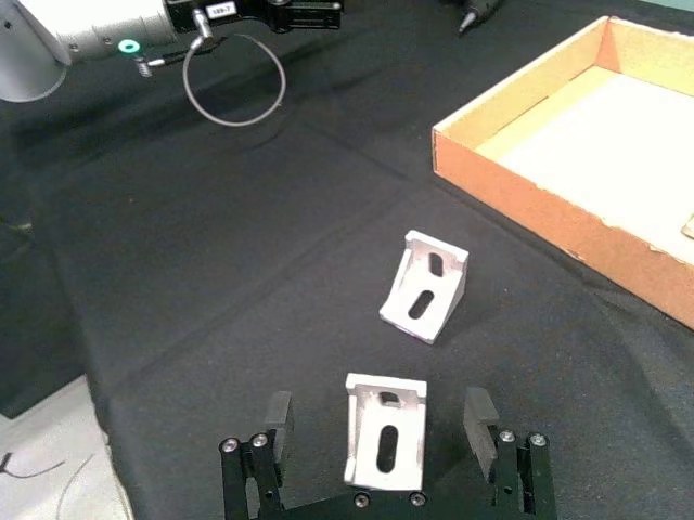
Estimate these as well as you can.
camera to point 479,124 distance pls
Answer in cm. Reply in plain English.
As far as I can tell, point 479,124 is 31.8 cm from the camera.

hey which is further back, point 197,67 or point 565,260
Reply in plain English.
Between point 197,67 and point 565,260, the object deeper in the scene is point 197,67.

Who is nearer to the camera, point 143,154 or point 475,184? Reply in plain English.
Of point 475,184 and point 143,154, the one nearer the lens is point 475,184.

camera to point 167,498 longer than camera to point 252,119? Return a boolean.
False

